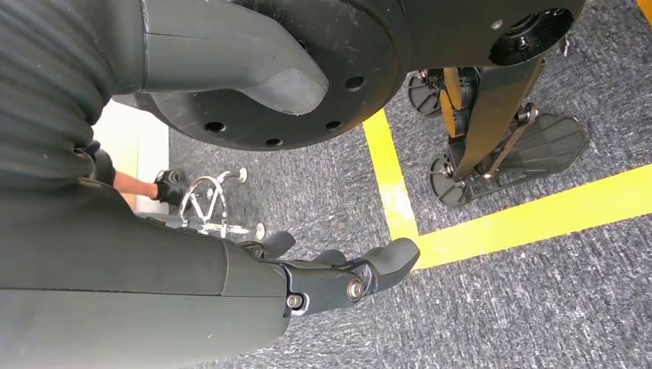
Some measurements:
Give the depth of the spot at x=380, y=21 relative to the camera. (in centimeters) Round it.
That's 13 centimeters.
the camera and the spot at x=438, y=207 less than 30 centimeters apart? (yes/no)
No.
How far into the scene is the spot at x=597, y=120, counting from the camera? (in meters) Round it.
Approximately 0.56 meters.
